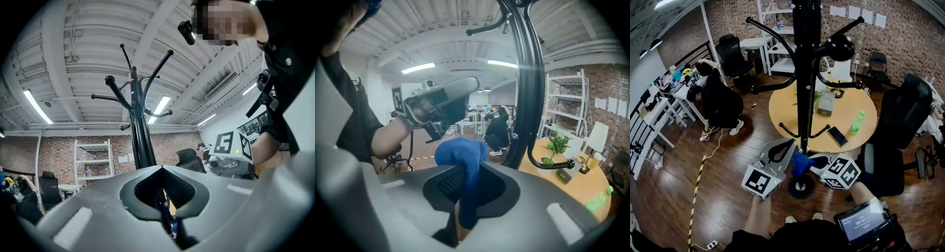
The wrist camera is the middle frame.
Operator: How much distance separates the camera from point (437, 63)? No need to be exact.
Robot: 252 centimeters
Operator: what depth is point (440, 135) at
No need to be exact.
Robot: 16 centimeters
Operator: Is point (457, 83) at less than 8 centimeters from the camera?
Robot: no
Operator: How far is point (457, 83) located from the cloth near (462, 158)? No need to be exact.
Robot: 11 centimeters
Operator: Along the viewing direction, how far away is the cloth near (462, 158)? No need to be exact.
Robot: 9 centimeters
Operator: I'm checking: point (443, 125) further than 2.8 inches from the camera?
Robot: yes
